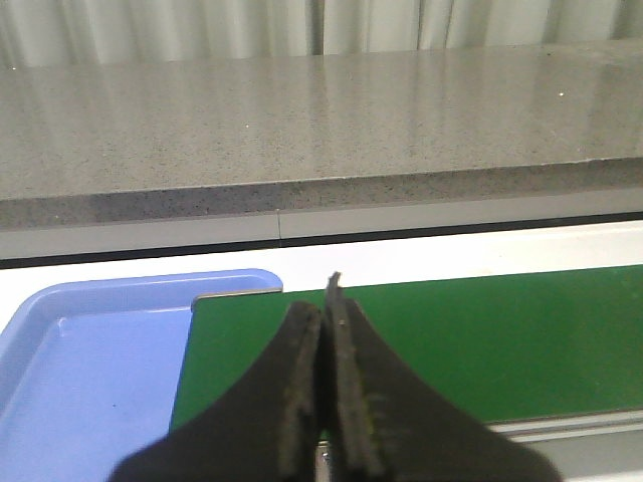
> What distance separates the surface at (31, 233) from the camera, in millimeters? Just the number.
582
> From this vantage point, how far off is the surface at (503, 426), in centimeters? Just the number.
31.9
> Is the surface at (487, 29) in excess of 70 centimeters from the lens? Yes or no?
yes
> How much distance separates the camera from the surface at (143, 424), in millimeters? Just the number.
404
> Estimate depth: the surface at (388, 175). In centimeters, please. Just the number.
58.2
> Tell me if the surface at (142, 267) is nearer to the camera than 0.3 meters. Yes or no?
no
